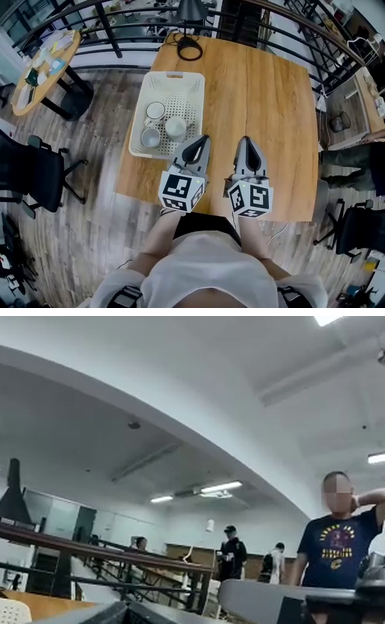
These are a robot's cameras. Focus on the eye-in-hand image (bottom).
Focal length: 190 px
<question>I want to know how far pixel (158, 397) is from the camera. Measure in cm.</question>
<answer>161.5 cm</answer>
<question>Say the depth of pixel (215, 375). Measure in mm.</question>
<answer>2367 mm</answer>
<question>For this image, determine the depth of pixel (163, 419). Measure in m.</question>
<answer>1.674 m</answer>
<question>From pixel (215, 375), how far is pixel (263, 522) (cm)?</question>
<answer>392.9 cm</answer>
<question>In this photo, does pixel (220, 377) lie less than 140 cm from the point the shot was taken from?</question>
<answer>nope</answer>
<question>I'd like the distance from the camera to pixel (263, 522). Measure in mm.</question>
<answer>5023 mm</answer>
